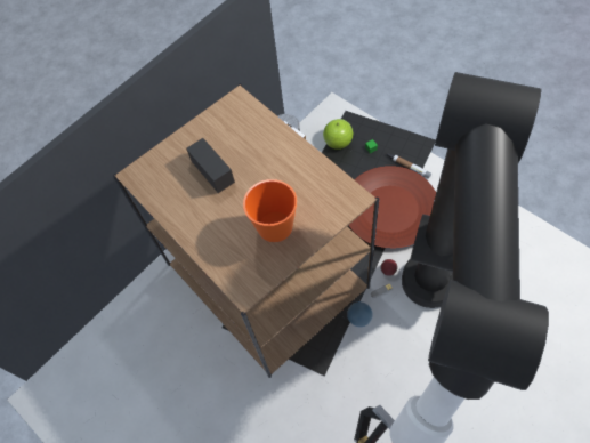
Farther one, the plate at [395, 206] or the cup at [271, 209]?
The plate
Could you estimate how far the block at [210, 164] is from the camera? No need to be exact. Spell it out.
One hundred three centimetres
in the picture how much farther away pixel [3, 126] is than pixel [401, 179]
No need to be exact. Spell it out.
One hundred two centimetres
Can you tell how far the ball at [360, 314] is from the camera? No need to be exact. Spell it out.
One hundred twenty-seven centimetres
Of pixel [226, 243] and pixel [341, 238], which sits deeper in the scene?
Pixel [341, 238]
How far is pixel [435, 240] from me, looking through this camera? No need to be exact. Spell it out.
One hundred nine centimetres
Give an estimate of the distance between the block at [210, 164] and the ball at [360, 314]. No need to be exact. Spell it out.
Forty-eight centimetres
